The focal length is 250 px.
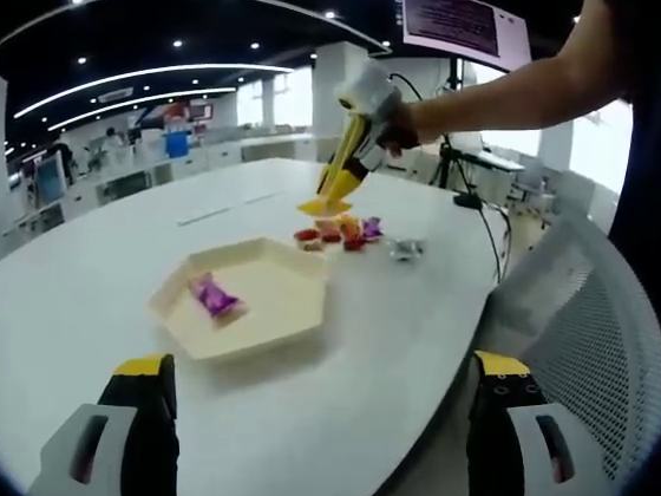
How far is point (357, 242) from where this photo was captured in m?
0.41

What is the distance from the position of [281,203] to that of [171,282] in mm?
392

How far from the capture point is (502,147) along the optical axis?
10.770ft

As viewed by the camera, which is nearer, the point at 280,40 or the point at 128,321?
the point at 128,321

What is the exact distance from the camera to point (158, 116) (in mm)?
4328

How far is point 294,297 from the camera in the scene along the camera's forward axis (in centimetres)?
29.5

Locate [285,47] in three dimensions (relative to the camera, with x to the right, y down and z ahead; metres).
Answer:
(-0.877, -4.068, 3.810)

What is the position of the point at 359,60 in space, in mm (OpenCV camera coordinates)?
(585, -3553, 3758)

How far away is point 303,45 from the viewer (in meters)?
3.75

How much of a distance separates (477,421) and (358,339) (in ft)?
0.60

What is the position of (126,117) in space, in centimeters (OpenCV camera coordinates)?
(-500.0, -326.3, 398.0)

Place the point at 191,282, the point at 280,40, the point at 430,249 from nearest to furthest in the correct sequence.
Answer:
the point at 191,282, the point at 430,249, the point at 280,40

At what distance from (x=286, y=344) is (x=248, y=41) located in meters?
5.23

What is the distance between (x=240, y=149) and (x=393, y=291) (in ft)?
8.64

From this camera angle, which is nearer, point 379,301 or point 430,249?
point 379,301

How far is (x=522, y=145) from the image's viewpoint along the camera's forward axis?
119.71 inches

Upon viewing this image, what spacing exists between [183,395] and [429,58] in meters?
5.47

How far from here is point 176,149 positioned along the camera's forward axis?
201.1 cm

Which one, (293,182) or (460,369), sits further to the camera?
(293,182)

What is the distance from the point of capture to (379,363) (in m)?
0.22

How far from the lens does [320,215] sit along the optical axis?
1.108ft

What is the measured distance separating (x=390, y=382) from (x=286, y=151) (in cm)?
318.2

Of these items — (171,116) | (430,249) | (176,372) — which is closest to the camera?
(176,372)
